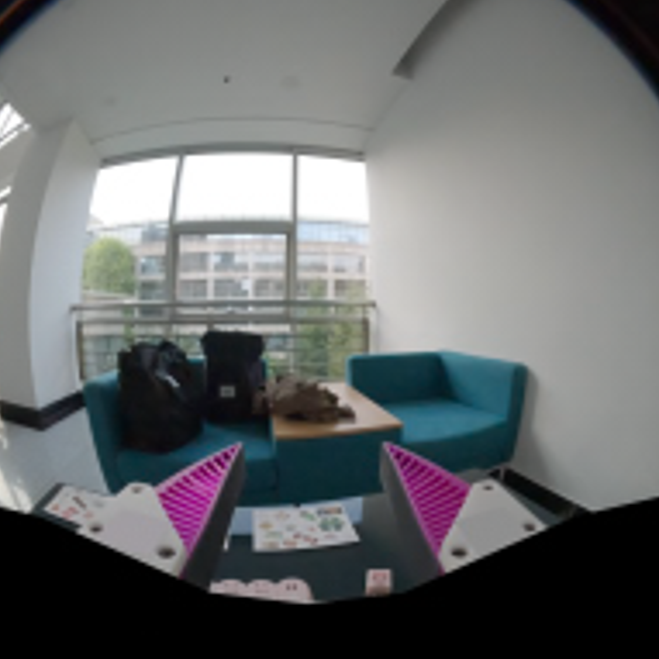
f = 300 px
nearer the camera, the spot at pixel 205,312 or the spot at pixel 519,239: the spot at pixel 519,239
distance from camera to the spot at pixel 408,291: 2.4 meters
the spot at pixel 205,312–the spot at pixel 408,291 distance: 2.0 meters
the spot at pixel 239,301 distance from lens: 2.9 meters
the spot at pixel 87,270 camera depth: 2.6 meters
